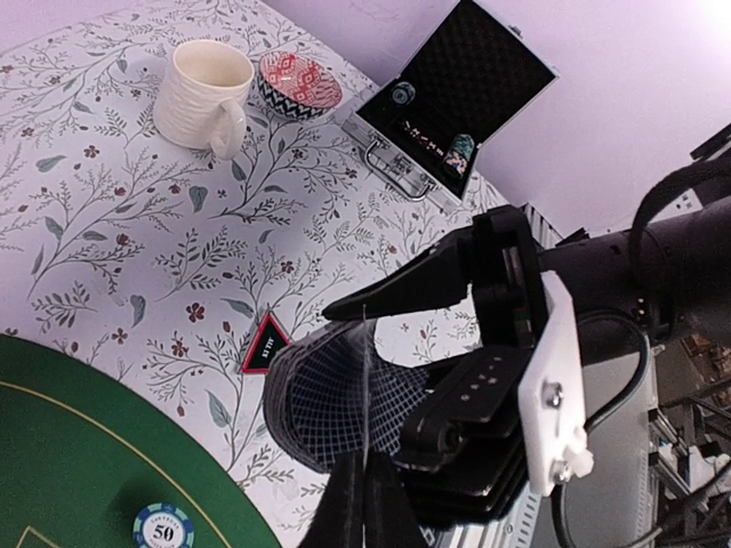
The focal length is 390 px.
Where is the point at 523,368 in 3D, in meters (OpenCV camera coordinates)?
(0.042, 0.026, 0.094)

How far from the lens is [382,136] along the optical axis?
51.5cm

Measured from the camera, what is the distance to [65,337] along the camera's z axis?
0.769 ft

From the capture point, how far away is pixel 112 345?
0.253 meters

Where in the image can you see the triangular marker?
(268, 344)

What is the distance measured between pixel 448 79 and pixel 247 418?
60.0 centimetres

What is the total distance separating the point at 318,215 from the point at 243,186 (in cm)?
8.8

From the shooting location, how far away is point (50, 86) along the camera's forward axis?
30.8 centimetres

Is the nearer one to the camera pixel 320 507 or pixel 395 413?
pixel 320 507

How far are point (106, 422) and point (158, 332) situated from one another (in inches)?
3.32

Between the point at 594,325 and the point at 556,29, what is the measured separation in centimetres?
60.9

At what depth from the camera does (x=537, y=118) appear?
2.073 feet

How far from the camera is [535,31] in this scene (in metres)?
0.528

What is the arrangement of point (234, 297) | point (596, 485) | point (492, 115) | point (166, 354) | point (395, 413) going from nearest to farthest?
point (395, 413) → point (166, 354) → point (234, 297) → point (596, 485) → point (492, 115)

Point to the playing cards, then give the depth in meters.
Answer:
[332,400], 0.144 meters

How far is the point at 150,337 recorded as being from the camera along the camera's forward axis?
0.273 metres

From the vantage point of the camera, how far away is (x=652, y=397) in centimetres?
71.5

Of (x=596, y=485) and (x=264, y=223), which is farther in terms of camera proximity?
(x=596, y=485)

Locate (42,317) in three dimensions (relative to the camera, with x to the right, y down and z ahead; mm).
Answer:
(-246, 37, 229)
